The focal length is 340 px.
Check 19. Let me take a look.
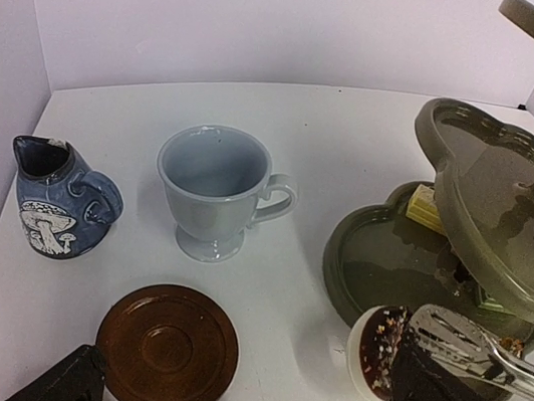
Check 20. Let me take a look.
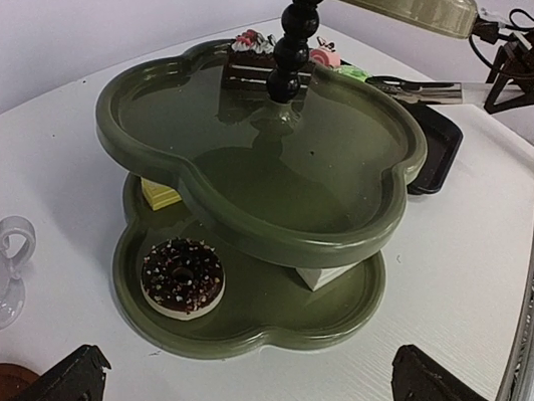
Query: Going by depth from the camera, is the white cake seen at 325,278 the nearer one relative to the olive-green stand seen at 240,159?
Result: nope
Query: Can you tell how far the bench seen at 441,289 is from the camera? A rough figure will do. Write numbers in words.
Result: thirty-two centimetres
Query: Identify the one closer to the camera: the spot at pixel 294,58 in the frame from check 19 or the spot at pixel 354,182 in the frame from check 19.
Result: the spot at pixel 354,182 in the frame from check 19
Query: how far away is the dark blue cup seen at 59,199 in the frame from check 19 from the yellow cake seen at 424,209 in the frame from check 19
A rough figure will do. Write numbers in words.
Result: thirty-six centimetres
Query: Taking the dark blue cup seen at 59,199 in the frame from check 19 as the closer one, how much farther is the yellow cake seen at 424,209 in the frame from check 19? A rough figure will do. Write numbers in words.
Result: eleven centimetres
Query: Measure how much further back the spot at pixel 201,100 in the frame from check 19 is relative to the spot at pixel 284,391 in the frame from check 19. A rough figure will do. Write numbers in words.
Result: twenty-five centimetres
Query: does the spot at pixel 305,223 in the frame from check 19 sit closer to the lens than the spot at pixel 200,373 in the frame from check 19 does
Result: nope
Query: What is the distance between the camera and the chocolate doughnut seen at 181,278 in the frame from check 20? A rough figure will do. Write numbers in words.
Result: twenty-six centimetres
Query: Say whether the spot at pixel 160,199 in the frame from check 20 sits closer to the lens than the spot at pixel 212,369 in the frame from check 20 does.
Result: nope
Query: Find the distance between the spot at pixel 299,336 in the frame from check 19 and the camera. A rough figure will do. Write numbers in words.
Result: twenty-seven centimetres
